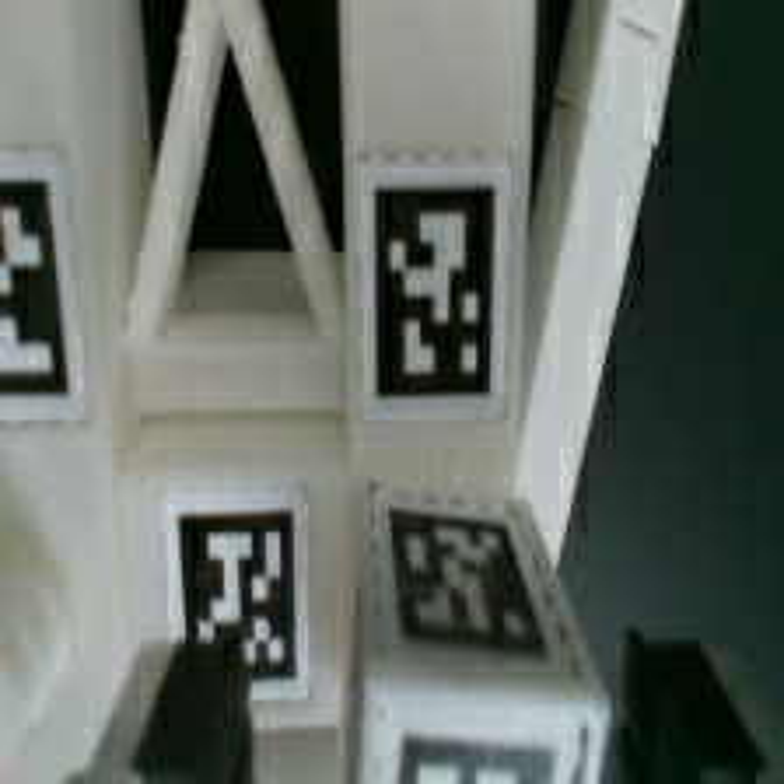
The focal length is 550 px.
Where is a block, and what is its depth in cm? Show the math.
Pixel: (474, 666)
Opposite edges: (357, 634), (584, 652)
Span in pixels = sqrt((584 - 357)^2 + (652 - 634)^2) = 228 px
Physical span: about 3.1 cm
Distance from the camera = focal length * physical span / span in pixels = 550 * 3.1 / 228 = 7.5 cm
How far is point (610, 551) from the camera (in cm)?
20.3
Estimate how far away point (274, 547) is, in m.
0.104
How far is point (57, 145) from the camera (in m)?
0.088
